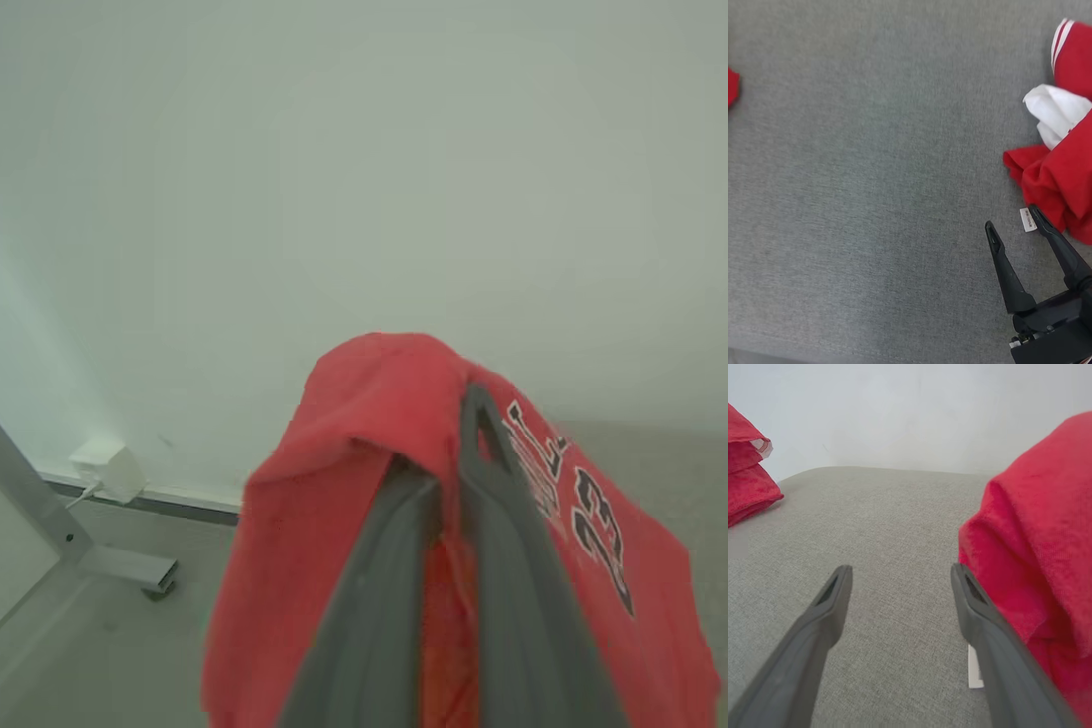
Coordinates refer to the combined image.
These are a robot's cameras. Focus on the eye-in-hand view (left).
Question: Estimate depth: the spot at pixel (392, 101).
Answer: 41 cm

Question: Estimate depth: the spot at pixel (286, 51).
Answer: 43 cm

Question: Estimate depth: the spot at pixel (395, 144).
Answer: 43 cm

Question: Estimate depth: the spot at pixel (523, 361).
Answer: 47 cm

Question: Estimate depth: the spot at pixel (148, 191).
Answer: 56 cm

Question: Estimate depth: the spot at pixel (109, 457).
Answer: 83 cm

